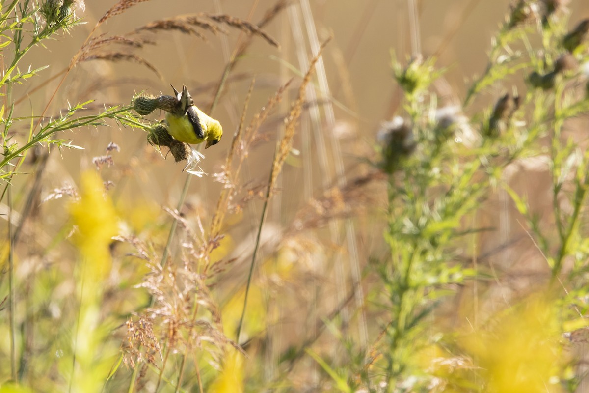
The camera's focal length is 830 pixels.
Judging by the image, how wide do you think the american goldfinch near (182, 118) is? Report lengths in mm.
56

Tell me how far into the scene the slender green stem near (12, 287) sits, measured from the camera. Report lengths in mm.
1193

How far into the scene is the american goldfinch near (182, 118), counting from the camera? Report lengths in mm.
886

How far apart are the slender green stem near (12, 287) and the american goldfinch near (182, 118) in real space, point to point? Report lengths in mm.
470

